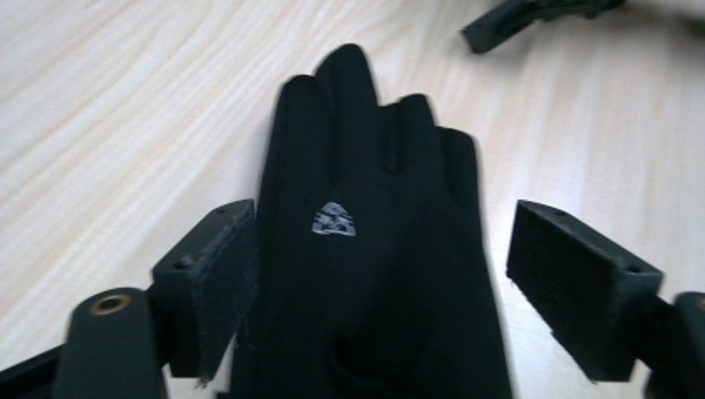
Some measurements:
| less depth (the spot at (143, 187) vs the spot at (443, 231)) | the spot at (443, 231) |
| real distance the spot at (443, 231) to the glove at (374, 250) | 2.9 centimeters |
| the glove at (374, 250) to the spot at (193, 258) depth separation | 7.0 centimeters |
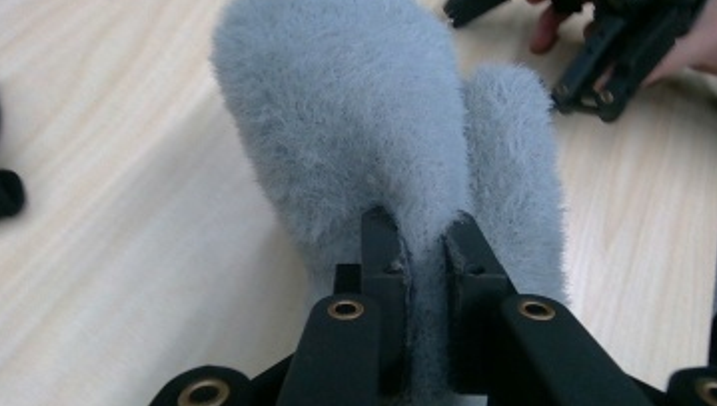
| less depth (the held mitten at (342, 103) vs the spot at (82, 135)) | the held mitten at (342, 103) |
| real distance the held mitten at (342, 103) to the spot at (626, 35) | 19.6 centimeters |
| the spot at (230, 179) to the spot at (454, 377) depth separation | 14.1 centimeters |
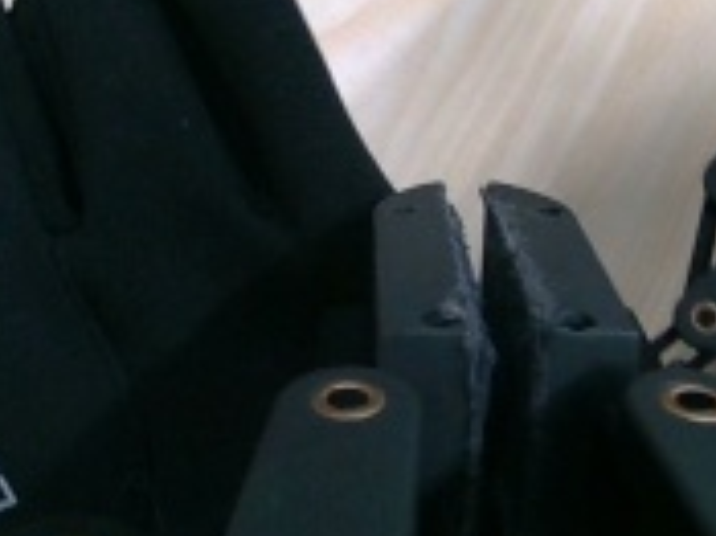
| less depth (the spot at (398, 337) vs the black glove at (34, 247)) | the spot at (398, 337) |
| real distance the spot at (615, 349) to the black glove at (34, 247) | 11.7 centimeters |
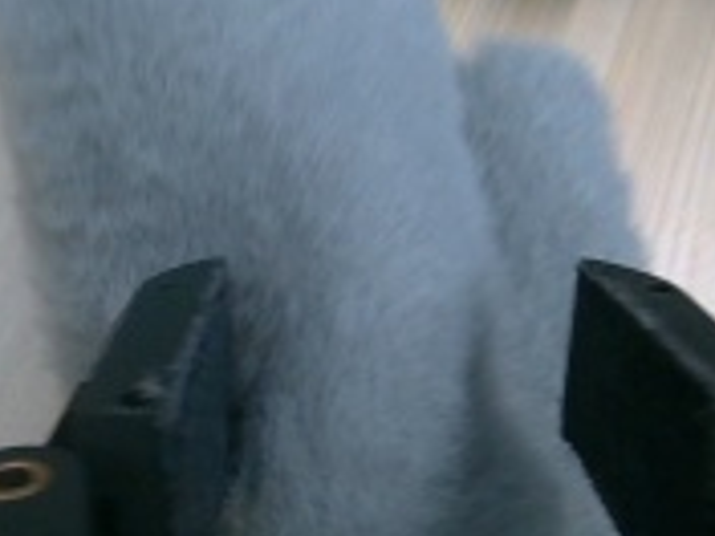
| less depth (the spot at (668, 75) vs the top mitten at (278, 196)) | the top mitten at (278, 196) |
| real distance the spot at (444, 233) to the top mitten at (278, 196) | 2.5 centimeters |
